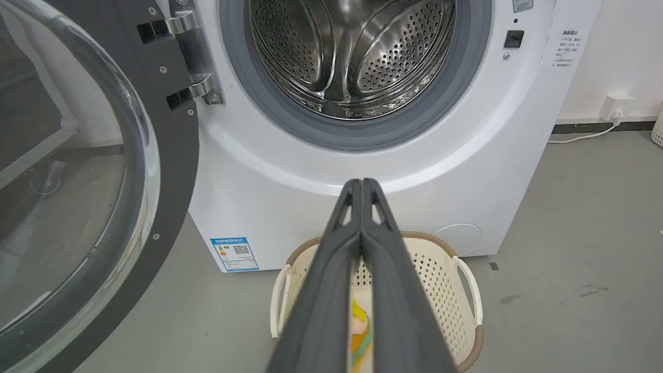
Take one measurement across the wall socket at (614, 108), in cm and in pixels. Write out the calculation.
Actual span ≈ 10.4 cm
Edges: (609, 121), (622, 93)
Span in the image = sqrt((622 - 609)^2 + (121 - 93)^2) = 31 px
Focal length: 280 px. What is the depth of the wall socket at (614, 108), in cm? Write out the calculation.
Depth = focal length * actual span / span in the image = 280 * 10.4 / 31 = 93.9 cm
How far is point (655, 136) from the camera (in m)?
1.012
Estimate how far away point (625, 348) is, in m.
0.493
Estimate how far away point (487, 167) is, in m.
0.471
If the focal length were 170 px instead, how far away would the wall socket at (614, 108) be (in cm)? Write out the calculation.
Depth = focal length * actual span / span in the image = 170 * 10.4 / 31 = 57.0 cm
